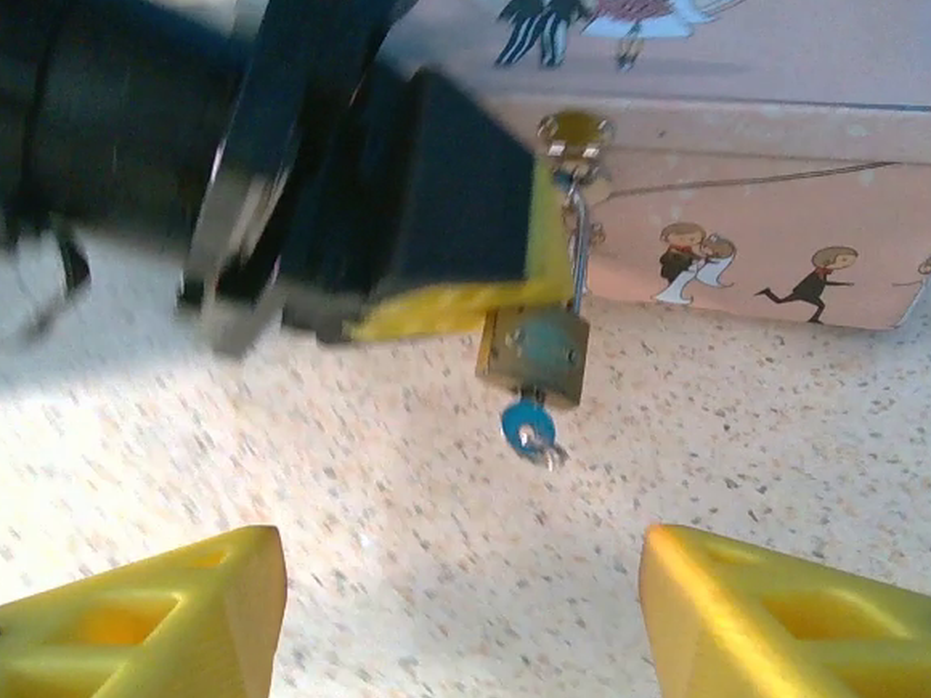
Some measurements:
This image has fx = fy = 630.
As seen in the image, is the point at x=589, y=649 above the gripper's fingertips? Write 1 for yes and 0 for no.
0.
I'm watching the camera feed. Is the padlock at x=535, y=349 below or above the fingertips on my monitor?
In the picture, the padlock at x=535, y=349 is above the fingertips.
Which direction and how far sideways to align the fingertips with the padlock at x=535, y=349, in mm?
It's 20 mm to the right.
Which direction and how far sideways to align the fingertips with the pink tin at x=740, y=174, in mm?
It's 86 mm to the right.
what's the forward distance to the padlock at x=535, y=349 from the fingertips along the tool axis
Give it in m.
The padlock at x=535, y=349: 0.080 m.
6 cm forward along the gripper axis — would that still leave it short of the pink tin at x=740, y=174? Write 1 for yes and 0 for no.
1
